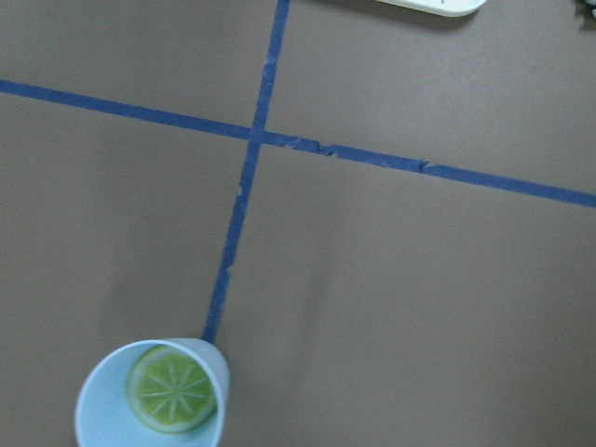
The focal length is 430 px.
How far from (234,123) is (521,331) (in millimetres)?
261

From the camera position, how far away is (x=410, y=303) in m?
0.313

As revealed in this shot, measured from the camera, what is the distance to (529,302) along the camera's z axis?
0.313 metres

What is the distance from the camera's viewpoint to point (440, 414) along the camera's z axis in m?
0.304

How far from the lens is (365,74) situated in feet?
1.093

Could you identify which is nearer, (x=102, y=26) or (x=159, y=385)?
(x=159, y=385)

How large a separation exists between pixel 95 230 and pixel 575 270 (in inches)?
13.97

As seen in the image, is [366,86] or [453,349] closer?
[453,349]

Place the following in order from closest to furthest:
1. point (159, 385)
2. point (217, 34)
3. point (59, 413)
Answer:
point (159, 385)
point (59, 413)
point (217, 34)

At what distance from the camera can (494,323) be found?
0.311 metres

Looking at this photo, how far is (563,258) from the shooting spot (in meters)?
0.317

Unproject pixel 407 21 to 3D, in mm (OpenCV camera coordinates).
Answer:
(85, -157, 338)

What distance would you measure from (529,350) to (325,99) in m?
0.238

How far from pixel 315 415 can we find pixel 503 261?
0.578ft

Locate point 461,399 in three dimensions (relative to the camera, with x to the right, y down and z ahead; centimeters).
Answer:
(11.5, 12.6, 30.5)

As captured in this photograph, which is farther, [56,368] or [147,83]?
[147,83]

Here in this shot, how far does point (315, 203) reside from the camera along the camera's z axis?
1.054ft

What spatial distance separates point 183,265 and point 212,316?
4.2 centimetres

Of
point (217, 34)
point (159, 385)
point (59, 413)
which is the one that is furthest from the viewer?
point (217, 34)

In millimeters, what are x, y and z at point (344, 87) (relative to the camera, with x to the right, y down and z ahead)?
(35, -104, 332)

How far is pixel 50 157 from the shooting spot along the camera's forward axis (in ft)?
1.066

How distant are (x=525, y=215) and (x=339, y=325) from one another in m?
0.161

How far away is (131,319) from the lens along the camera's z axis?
0.311 m
